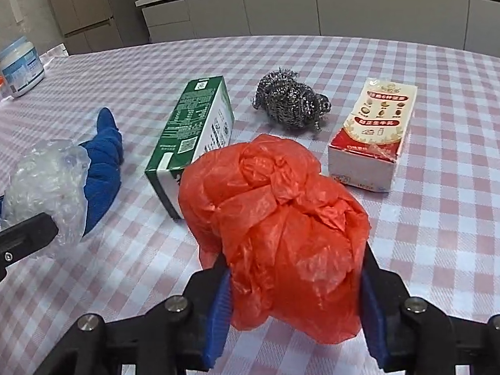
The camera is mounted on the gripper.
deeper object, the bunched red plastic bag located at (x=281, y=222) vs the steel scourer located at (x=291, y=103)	the steel scourer
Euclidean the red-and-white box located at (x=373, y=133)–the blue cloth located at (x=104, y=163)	23.9 cm
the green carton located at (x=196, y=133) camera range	21.7 cm
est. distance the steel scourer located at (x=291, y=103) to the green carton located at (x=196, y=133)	9.2 cm
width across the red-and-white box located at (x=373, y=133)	4.7 cm
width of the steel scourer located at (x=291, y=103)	4.6 cm
